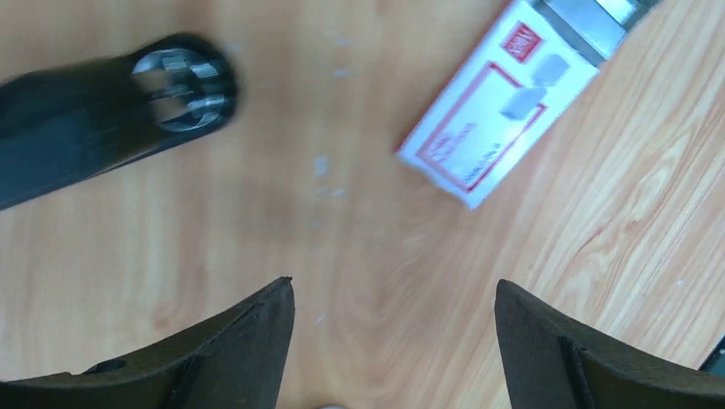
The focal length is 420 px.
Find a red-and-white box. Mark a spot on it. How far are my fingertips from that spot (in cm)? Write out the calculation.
Where the fingertips would meet: at (393, 287), depth ≈ 14.9 cm
Red-and-white box: at (525, 73), depth ≈ 14.7 cm
Forward = object depth - fingertip depth = 14.7 - 14.9 = -0.2 cm
Right of the fingertips ≈ 4.6 cm
Down from the fingertips ≈ -7.5 cm
Distance = sqrt(forward^2 + right^2 + down^2) = sqrt((-0.2)^2 + 4.6^2 + (-7.5)^2) = 8.8 cm
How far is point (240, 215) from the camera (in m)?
0.19
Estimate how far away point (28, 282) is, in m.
0.21
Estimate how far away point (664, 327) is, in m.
0.21
